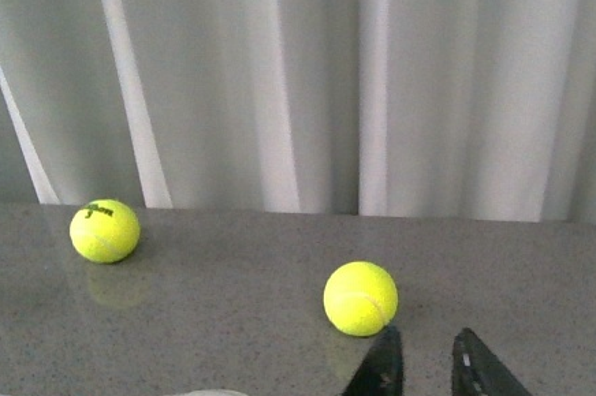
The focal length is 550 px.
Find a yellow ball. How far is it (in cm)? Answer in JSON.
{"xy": [361, 298], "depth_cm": 46.9}
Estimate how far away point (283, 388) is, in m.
0.449
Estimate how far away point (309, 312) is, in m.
0.534
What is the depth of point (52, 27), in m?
0.613
